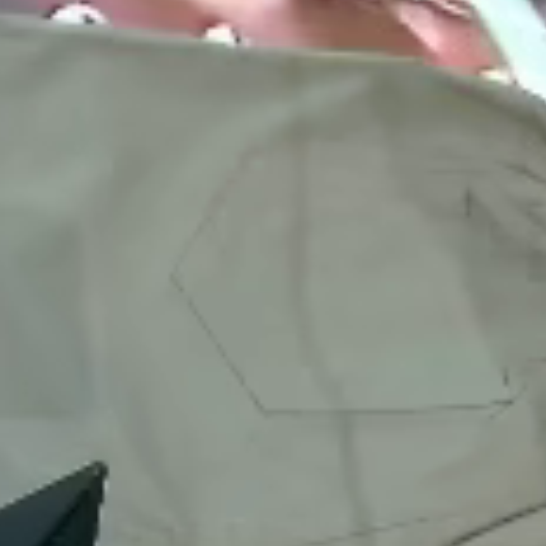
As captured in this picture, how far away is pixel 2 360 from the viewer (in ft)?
1.14

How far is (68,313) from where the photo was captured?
0.35 metres

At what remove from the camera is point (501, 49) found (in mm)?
491

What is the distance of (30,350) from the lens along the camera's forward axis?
1.146 ft

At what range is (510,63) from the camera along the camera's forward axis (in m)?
0.49
